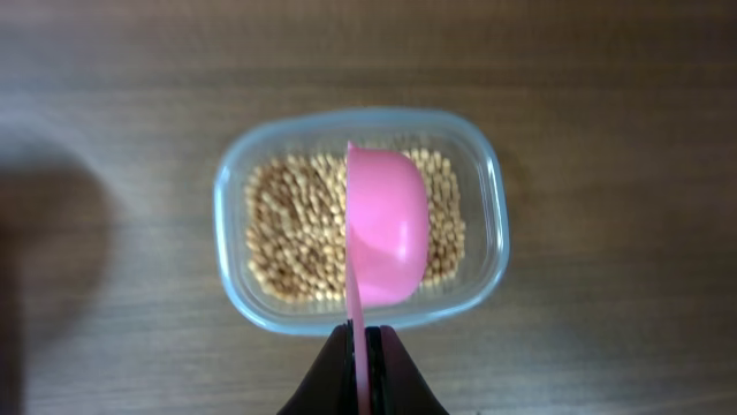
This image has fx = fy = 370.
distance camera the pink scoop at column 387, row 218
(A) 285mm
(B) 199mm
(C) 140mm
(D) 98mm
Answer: C
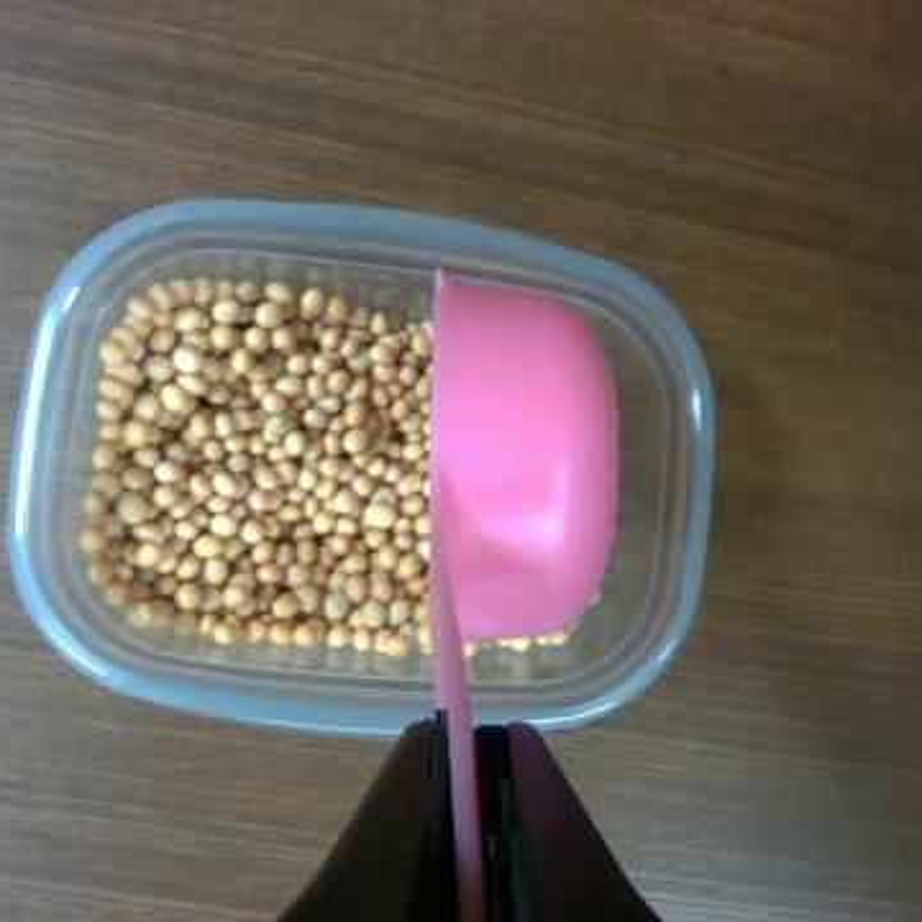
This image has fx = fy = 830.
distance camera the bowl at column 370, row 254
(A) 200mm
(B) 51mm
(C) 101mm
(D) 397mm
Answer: A
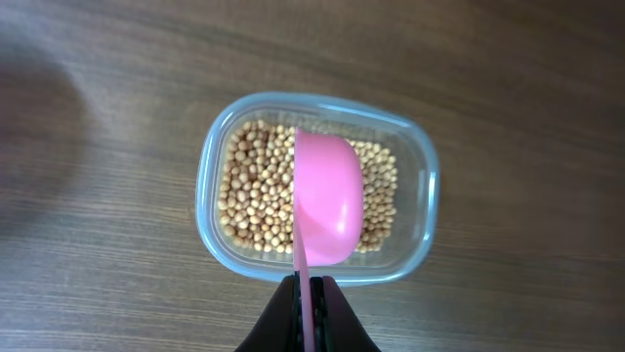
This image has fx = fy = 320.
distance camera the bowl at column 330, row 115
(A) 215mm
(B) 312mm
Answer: A
